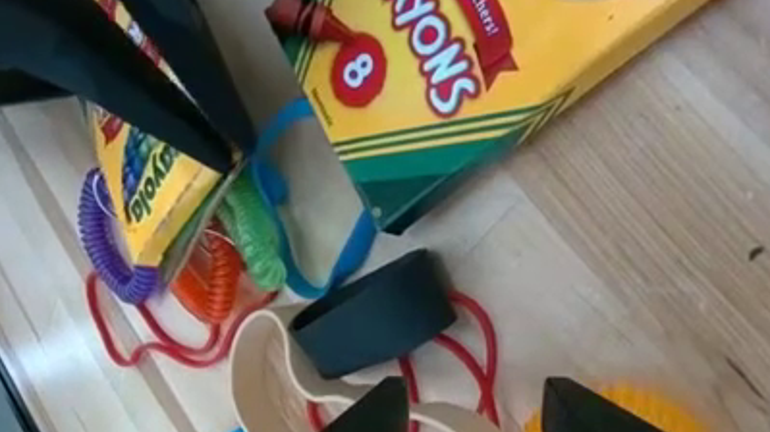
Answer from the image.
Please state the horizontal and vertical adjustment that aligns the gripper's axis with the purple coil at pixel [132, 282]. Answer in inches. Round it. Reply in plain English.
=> In the gripper's frame, pointing the fingers straight at the purple coil at pixel [132, 282] calls for a shift of 5 in left and 1 in down.
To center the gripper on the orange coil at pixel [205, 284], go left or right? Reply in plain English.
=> In the photo, the orange coil at pixel [205, 284] is found to the left of the gripper.
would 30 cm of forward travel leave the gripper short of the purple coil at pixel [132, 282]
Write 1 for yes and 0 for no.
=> 0
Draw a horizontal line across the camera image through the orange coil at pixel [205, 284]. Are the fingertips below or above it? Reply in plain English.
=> In the camera image, the fingertips are below the orange coil at pixel [205, 284].
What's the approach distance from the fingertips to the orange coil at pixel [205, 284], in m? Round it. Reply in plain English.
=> Looking down the gripper's axis, the fingertips are behind the orange coil at pixel [205, 284] by 0.11 m.
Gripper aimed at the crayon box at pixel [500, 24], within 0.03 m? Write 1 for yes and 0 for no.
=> 0
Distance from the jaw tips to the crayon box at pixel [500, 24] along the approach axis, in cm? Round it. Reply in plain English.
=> Only counting the approach direction, the crayon box at pixel [500, 24] is forward of the fingertip plane by 5 cm.
